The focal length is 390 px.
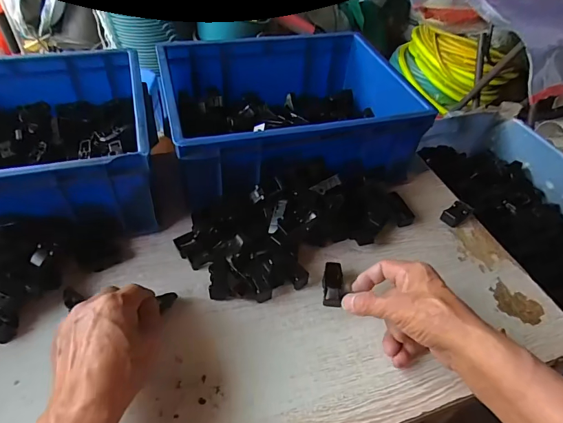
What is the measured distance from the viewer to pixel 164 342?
403mm

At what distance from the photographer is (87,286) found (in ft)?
1.479

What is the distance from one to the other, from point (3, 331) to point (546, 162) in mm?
936

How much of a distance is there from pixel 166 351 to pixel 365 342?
0.678 feet

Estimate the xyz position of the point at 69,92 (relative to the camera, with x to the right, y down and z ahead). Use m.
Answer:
(-0.316, -0.177, 0.588)

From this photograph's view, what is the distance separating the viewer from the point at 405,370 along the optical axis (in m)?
0.398

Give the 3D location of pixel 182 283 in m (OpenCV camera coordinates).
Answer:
(-0.114, 0.083, 0.454)

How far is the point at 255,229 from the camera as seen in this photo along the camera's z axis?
0.485m

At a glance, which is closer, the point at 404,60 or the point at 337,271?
the point at 337,271

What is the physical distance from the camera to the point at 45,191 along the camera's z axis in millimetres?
409

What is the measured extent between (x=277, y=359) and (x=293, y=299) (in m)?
0.072

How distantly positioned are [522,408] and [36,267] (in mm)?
465

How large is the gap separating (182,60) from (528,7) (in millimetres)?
1161

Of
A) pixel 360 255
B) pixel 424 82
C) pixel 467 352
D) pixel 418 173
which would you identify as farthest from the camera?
pixel 424 82

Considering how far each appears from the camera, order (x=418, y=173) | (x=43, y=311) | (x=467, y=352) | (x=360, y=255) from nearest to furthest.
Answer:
(x=467, y=352)
(x=43, y=311)
(x=360, y=255)
(x=418, y=173)

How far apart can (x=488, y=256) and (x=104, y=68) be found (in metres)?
0.594

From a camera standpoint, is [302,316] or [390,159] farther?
[390,159]

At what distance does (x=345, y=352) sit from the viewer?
0.409m

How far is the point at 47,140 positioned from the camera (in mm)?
552

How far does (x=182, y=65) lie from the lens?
61.4 cm

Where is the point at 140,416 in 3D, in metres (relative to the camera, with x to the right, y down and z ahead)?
(-0.126, 0.183, 0.352)

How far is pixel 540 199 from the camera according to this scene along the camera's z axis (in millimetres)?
824

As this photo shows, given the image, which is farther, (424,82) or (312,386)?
(424,82)
